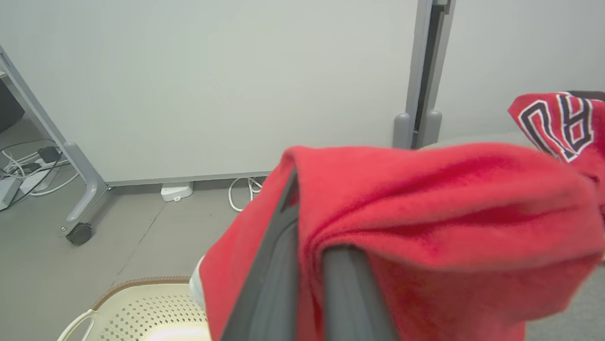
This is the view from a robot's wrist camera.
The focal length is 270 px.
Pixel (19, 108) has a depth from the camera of 164.8cm.
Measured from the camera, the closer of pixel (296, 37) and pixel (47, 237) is pixel (296, 37).
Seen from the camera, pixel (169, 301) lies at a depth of 53.1cm.
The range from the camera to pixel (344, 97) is 64.7cm.
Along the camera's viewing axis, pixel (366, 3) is 51.2cm out.
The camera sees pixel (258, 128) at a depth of 72.0cm.
